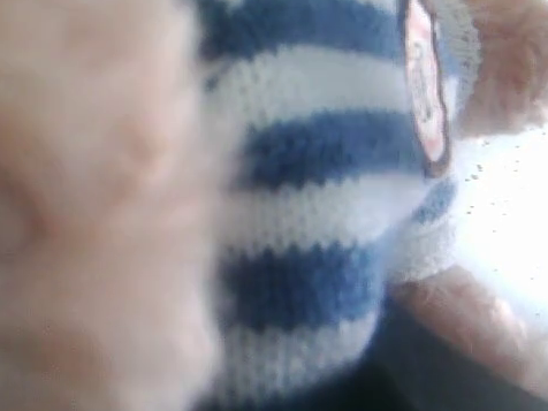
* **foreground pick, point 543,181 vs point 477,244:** Point 477,244.
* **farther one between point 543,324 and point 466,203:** Point 543,324.
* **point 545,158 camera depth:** 43.6 cm.
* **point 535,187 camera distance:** 42.4 cm.
